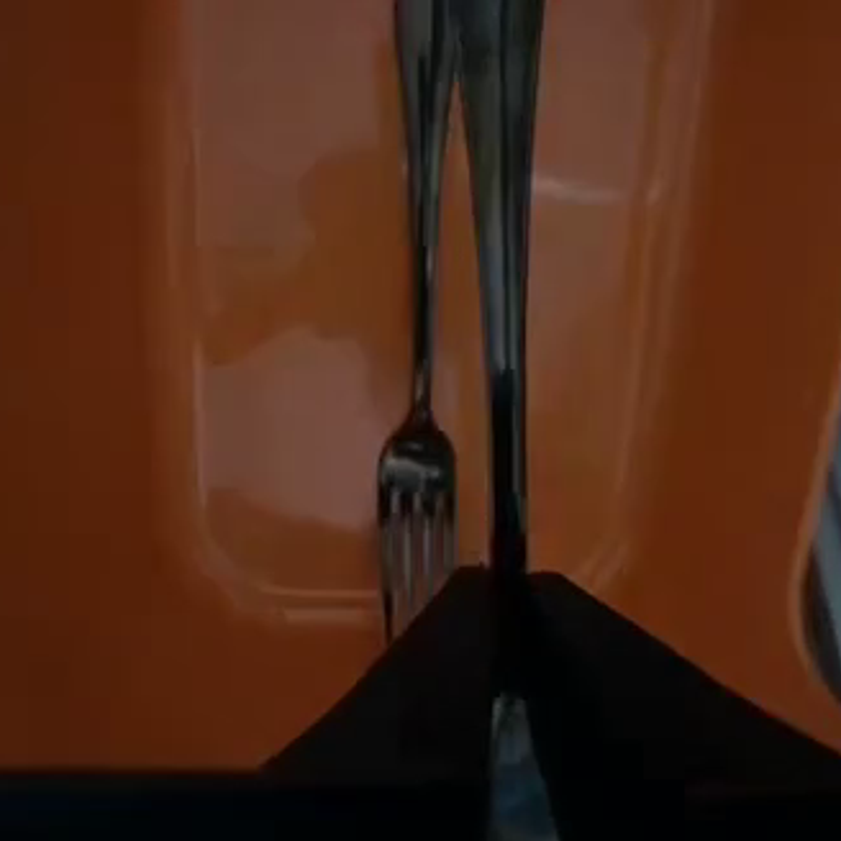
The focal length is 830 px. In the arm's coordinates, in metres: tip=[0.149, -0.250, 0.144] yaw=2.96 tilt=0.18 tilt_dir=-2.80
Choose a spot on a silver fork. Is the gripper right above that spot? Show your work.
Silver fork: at (419, 452)
Where the gripper would land: (401, 405)
Gap right in the image ≈ 0.005 m
Gap up in the image ≈ -0.014 m
Image right, in the arm's axes = (cos(yaw), sin(yaw)) = (cos(2.96), sin(2.96)) = (-0.984, 0.181)
Image up, in the arm's axes = (-sin(yaw), cos(yaw)) = (-0.181, -0.984)
Move = gap right · image right + gap up · image up = 0.005 · (-0.984, 0.181) + (-0.014) · (-0.181, -0.984) = (-0.002, 0.015) m
New position = tip + move = (0.149, -0.250) + (-0.002, 0.015) = (0.147, -0.235) m
Length of the move = √((-0.002)² + 0.015²) = 0.015 m
Lined up (within 0.02 m)? 0.015 < 0.02, so yes
